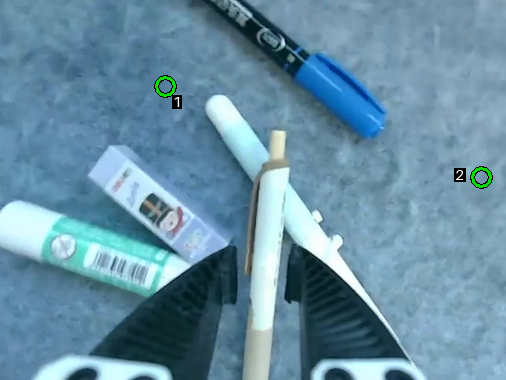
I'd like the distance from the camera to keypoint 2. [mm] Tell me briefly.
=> 150 mm or so.
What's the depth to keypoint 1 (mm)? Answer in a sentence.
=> I'd estimate 151 mm.
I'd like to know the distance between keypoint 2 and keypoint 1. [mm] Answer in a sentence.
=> I get 138 mm.
